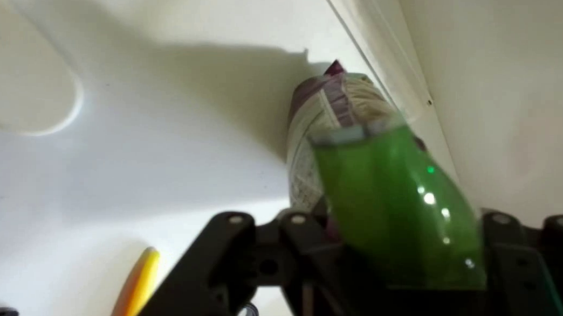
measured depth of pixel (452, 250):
3.6 in.
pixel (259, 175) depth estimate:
10.5 in.
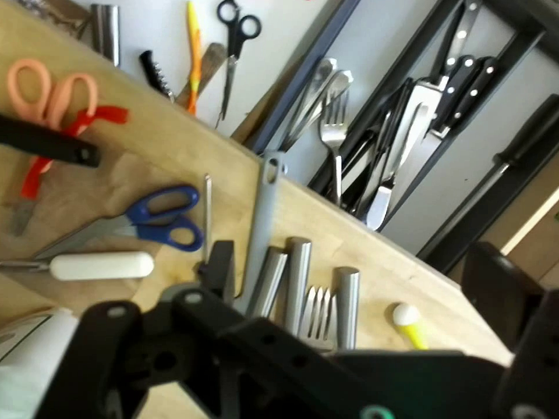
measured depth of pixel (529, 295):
5.0 in.
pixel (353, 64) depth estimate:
22.8 in.
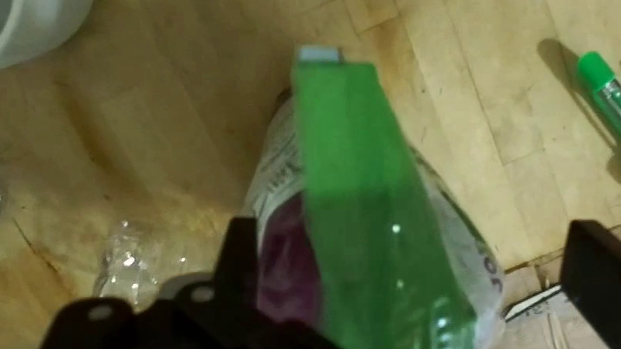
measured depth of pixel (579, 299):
6.0 in.
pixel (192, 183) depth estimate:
12.3 in.
